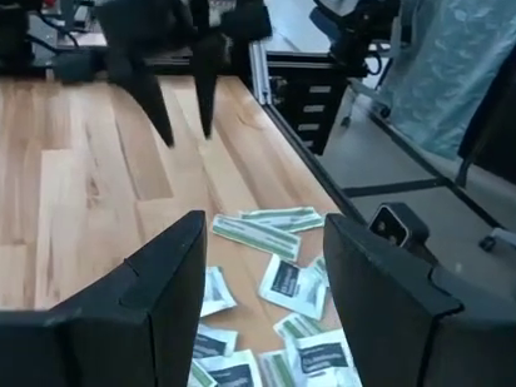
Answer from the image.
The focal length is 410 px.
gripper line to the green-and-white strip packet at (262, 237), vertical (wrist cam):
Down by 6.0 in
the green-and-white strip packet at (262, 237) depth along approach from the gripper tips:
10.3 in
